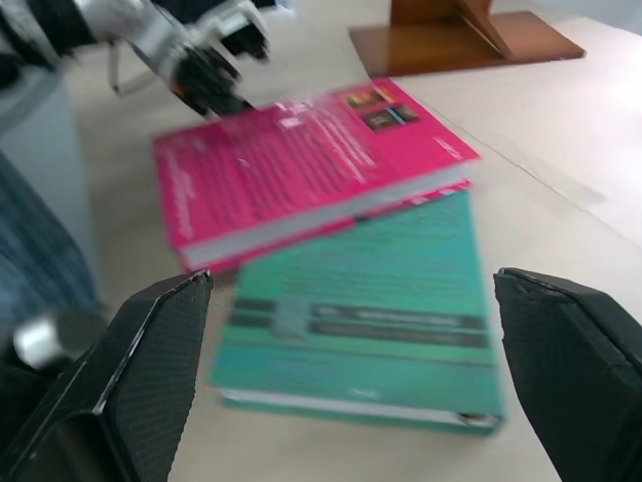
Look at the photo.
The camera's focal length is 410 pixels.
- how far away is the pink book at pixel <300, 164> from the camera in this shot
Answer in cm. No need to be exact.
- About 33 cm.
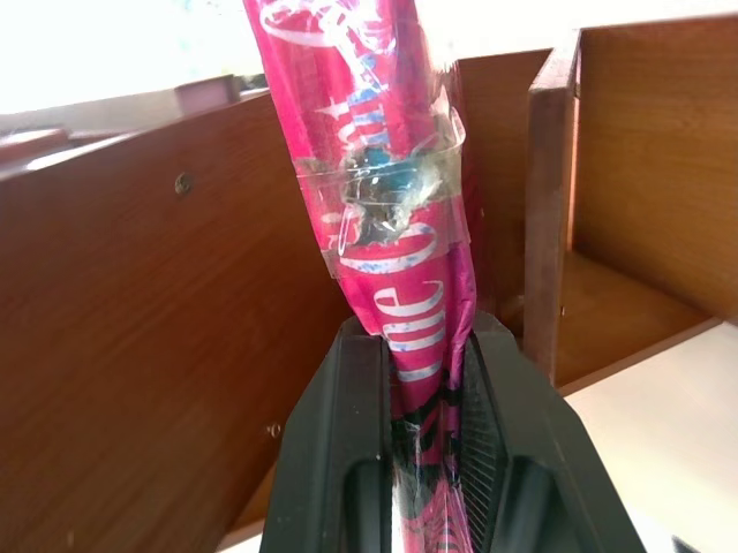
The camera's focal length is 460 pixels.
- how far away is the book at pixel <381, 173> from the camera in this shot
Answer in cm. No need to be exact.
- About 7 cm.
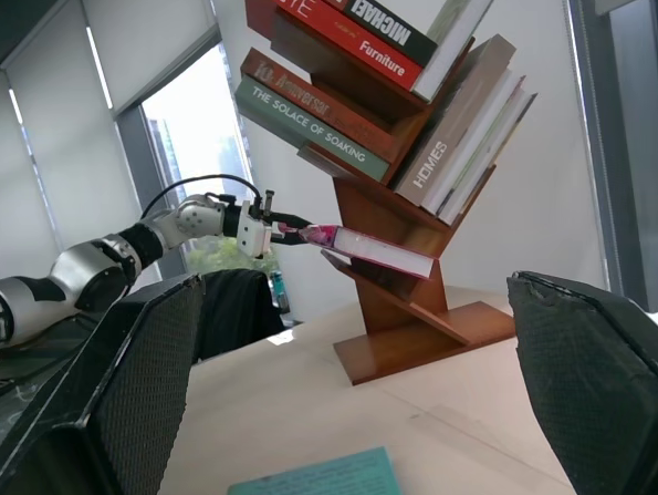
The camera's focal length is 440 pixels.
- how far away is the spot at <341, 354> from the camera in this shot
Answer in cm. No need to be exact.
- About 68 cm.
